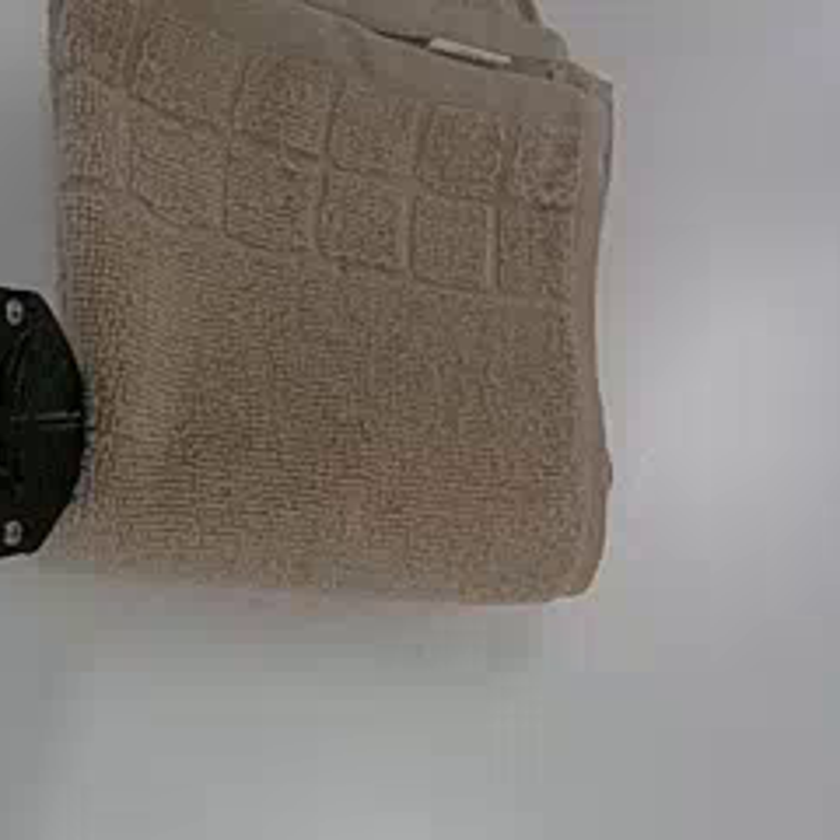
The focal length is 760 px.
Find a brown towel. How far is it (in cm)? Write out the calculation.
Location: (334, 183)
Edges: (64, 301), (593, 301)
Apparent size = 593 - 64 = 529 px
True size ~ 16.4 cm
Depth = focal length * true size / apparent size = 760 * 16.4 / 529 = 23.6 cm
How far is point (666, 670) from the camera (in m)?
0.29
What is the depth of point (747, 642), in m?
0.30
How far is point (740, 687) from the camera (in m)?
0.30
